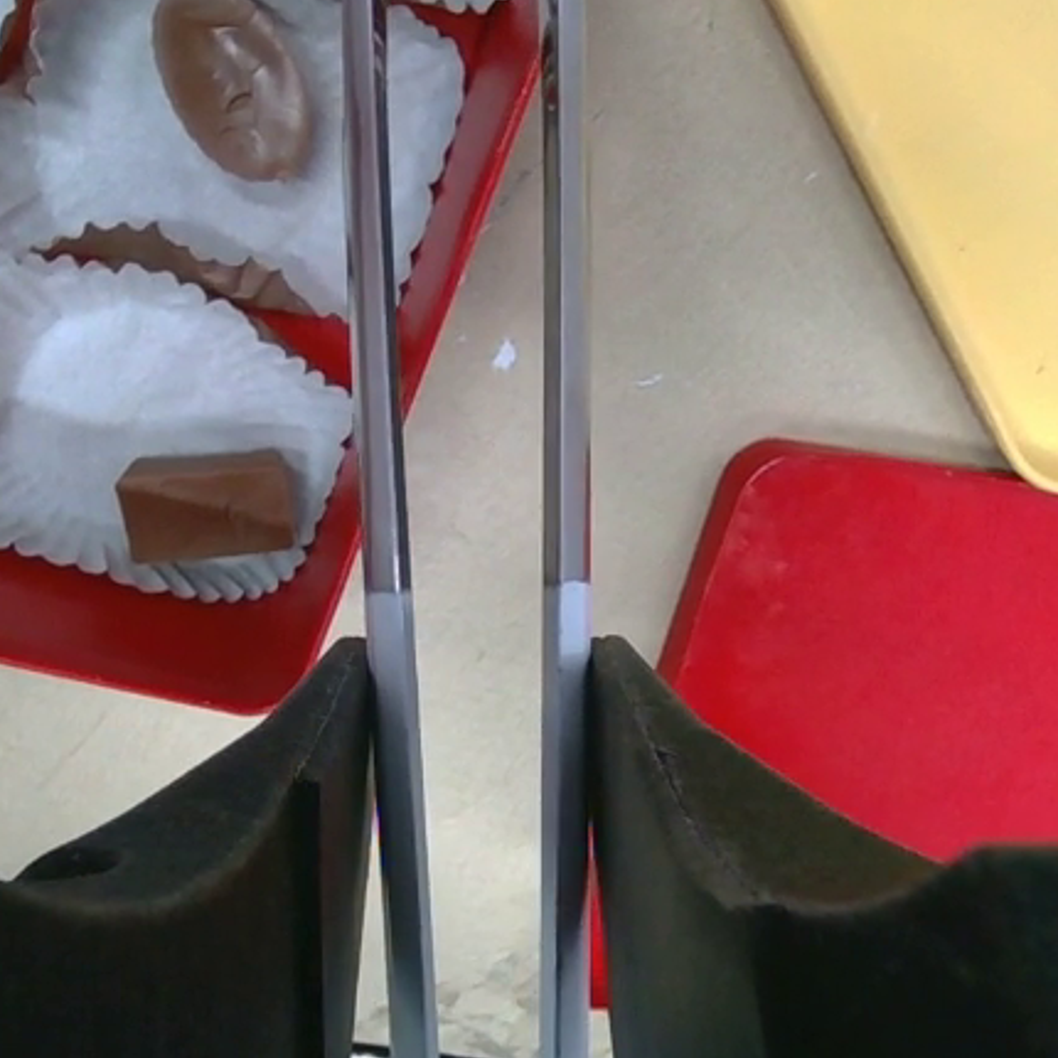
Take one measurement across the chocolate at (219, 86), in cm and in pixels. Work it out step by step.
Actual size ≈ 2.3 cm
Edge pixels: (176, 108), (289, 53)
Size in the image = √((289 - 176)² + (108 - 53)²) = 126 px
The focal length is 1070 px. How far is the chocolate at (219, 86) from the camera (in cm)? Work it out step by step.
Depth = focal length · actual size / size in the image = 1070 · 2.3 / 126 = 19.5 cm
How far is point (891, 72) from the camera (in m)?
0.232
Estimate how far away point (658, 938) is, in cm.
7.8
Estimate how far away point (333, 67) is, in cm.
20.0
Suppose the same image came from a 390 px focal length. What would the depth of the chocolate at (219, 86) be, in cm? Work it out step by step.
Depth = focal length · actual size / size in the image = 390 · 2.3 / 126 = 7.1 cm
